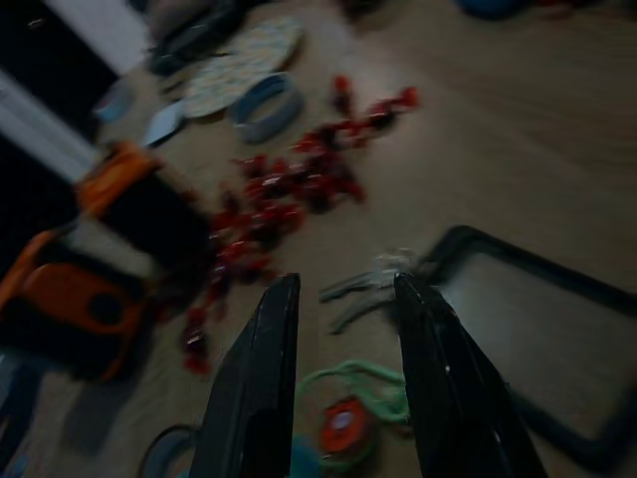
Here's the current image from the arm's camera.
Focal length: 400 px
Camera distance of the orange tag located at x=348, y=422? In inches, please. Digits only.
7.2
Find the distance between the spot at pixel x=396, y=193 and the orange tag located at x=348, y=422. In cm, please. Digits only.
14.2
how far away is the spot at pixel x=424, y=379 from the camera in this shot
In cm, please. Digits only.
8.5
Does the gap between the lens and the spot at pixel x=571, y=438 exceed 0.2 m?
Nope
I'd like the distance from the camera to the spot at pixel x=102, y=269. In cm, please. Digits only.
29.1
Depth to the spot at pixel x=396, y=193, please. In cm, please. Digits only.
26.0
